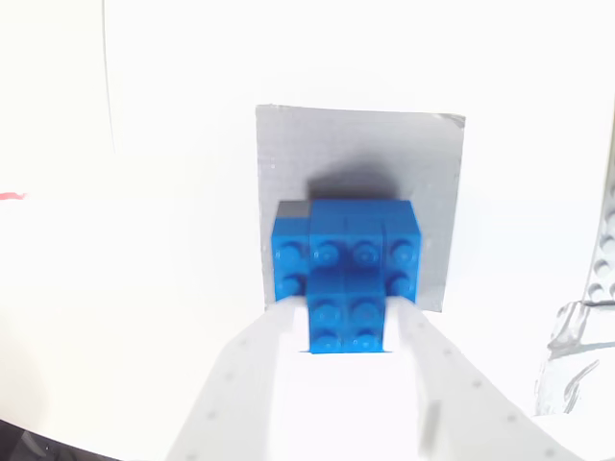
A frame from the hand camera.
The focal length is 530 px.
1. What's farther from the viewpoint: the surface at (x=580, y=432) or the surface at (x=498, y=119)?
surface at (x=580, y=432)
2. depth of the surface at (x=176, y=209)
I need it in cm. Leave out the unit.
13.8
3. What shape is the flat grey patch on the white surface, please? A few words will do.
Roughly square
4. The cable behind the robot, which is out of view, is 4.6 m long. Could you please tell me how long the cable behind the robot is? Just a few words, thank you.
4.6 m
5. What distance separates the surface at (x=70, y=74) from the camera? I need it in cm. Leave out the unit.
12.4
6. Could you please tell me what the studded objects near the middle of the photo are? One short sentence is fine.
They are toy building bricks.
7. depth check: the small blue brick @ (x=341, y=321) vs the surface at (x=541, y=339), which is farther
surface at (x=541, y=339)
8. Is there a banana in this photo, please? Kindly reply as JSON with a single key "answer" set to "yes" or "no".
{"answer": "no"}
